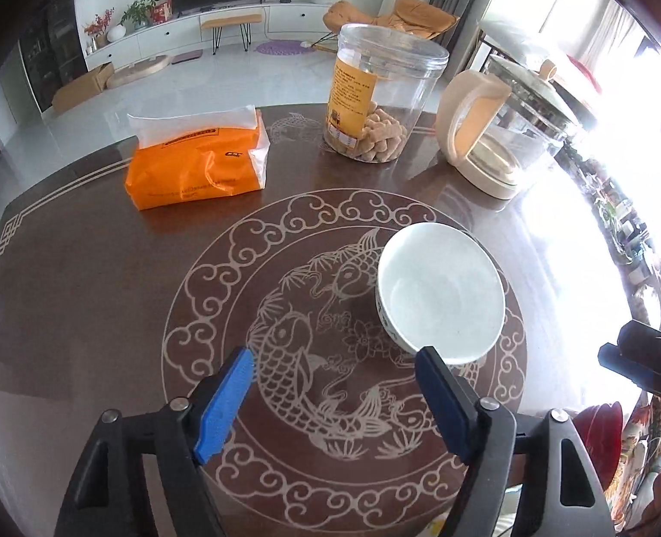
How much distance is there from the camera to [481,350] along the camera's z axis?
164 mm

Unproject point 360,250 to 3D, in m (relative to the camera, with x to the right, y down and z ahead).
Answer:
(0.028, -0.017, 0.248)

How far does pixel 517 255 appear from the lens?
0.286m

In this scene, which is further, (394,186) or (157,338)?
(394,186)

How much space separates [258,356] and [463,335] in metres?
0.165

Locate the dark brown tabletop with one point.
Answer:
(92, 295)

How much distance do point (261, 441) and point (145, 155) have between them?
0.904ft

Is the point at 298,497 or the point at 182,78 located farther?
the point at 182,78

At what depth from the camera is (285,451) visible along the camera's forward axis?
16.3 cm

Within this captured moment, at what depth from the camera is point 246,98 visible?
120.5 centimetres

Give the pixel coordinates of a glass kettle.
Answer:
(506, 126)

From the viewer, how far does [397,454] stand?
172 mm

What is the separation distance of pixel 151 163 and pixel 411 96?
0.270m

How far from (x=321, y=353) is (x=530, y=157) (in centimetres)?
36.3

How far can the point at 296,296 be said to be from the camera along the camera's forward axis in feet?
0.719

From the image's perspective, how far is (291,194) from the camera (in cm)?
26.6

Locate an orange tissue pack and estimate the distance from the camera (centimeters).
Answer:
(196, 161), 21.2 centimeters

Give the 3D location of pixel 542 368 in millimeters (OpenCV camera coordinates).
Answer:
(251, 115, 221)

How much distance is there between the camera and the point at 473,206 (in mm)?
307

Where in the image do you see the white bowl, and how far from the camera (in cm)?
[441,292], 21.5 cm

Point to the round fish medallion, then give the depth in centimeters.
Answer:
(312, 355), 20.0 centimeters

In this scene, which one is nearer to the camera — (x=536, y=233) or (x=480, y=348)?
(x=480, y=348)
